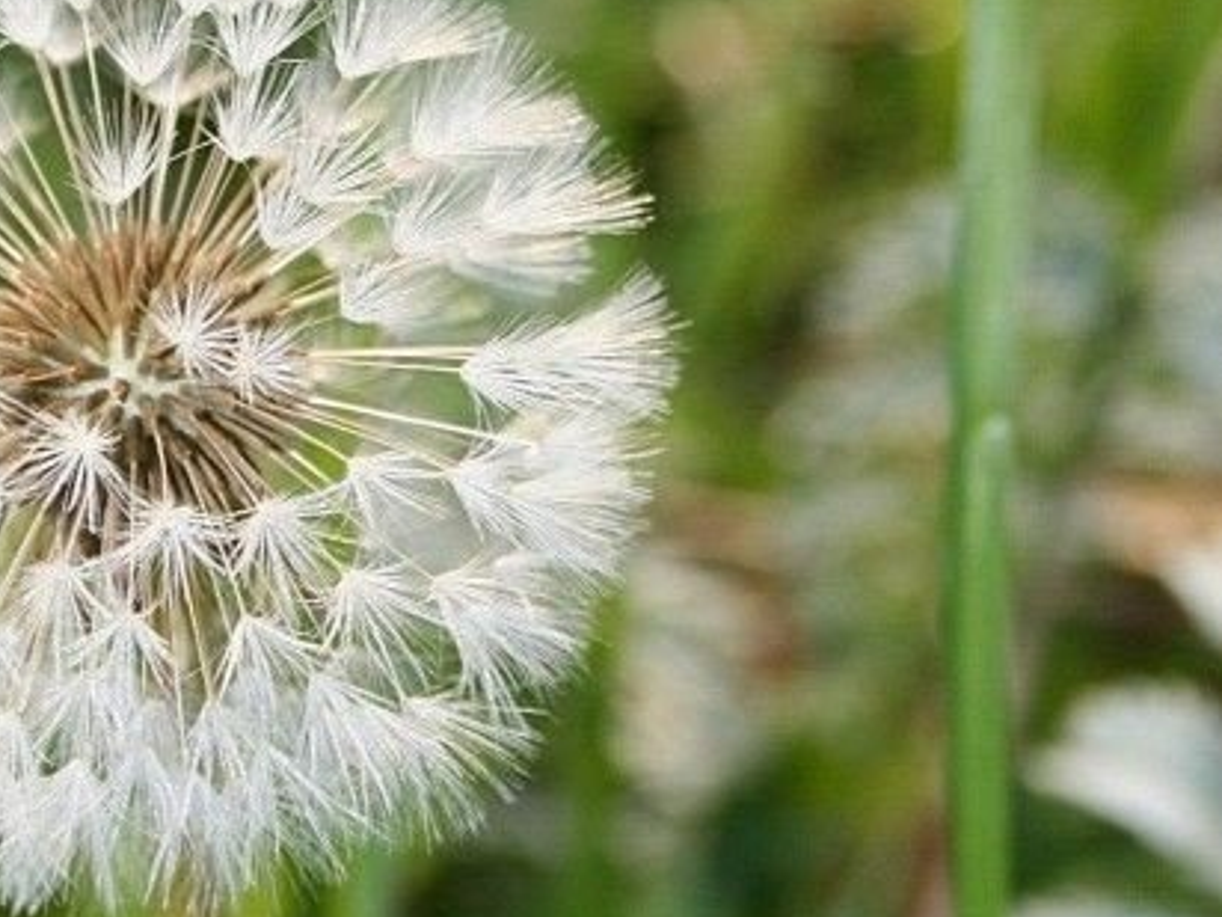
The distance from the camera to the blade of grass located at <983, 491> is 20.3cm.
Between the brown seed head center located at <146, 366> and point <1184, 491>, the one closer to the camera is the brown seed head center located at <146, 366>.
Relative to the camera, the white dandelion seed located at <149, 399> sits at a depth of 19.5cm.
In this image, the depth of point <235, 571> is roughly 19.1cm.
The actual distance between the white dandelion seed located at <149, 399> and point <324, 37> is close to 2.5cm.
